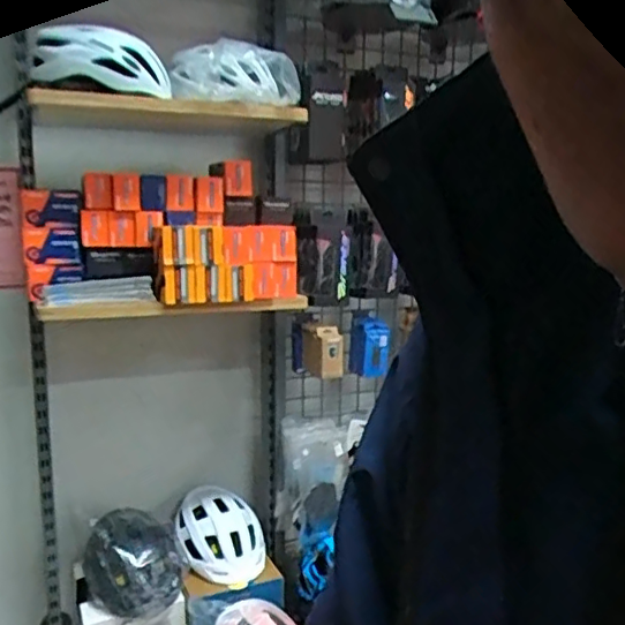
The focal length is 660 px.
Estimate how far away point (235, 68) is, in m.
1.241
